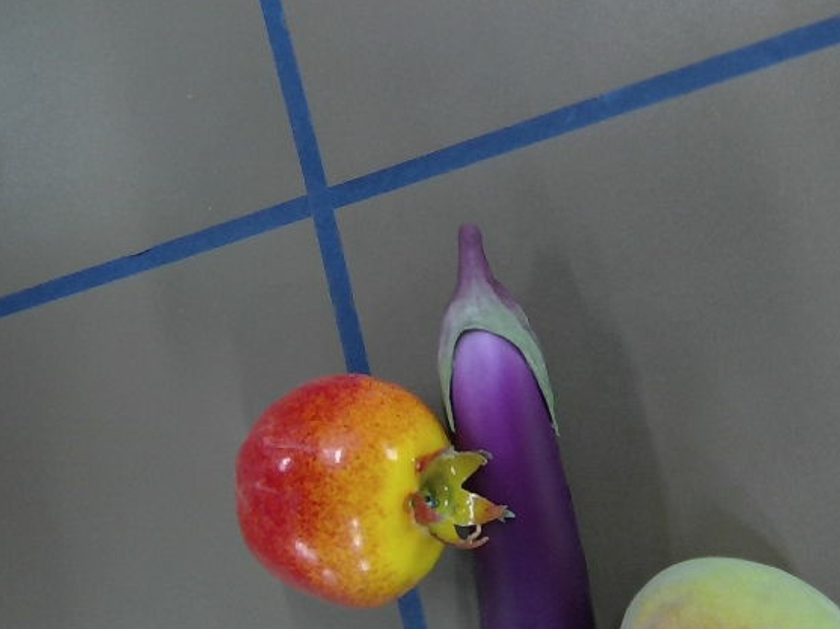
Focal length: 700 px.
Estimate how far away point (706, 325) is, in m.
0.254
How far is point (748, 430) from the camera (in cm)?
24.8
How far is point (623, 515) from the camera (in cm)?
25.9
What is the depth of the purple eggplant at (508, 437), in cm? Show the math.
True size ≈ 3.6 cm
Opposite edges: (458, 445), (556, 430)
Size in the image = sqrt((556 - 458)^2 + (445 - 430)^2) = 99 px
Depth = focal length * true size / size in the image = 700 * 3.6 / 99 = 25.5 cm
